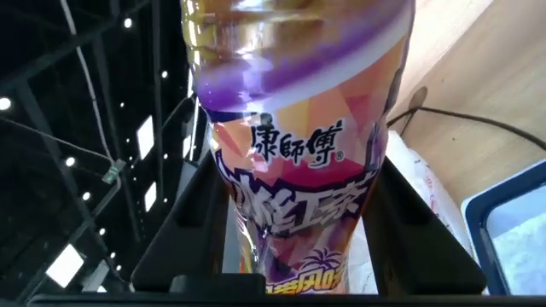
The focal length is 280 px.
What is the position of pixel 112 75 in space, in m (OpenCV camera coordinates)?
(-2.022, -1.027, 3.574)

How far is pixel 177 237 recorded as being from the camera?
77mm

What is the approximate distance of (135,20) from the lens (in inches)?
139.79

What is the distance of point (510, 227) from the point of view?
0.550 ft

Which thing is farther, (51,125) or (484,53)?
(51,125)

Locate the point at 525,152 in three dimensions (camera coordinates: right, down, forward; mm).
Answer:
(225, -3, 246)

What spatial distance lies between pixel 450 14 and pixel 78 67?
3.815 m

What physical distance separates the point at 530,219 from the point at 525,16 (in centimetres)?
27.8

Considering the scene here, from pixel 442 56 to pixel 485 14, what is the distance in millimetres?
77

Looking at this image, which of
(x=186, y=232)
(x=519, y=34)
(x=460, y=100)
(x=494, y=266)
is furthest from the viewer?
(x=460, y=100)

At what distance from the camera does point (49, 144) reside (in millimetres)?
3256

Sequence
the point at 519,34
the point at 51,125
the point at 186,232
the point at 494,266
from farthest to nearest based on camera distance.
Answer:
the point at 51,125
the point at 519,34
the point at 494,266
the point at 186,232

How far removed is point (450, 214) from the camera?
0.280m

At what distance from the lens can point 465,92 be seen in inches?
14.10

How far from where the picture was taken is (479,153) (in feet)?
0.970

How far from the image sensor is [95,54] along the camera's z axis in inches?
130.46

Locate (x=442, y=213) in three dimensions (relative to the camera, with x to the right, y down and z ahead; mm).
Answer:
(172, 58, 279)

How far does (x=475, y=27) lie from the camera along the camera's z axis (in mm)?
387

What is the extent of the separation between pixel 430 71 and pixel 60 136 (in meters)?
3.994

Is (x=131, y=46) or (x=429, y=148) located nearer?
(x=429, y=148)

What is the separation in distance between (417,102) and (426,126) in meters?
0.072

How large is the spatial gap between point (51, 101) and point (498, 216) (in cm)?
396.0

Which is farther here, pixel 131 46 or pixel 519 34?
pixel 131 46
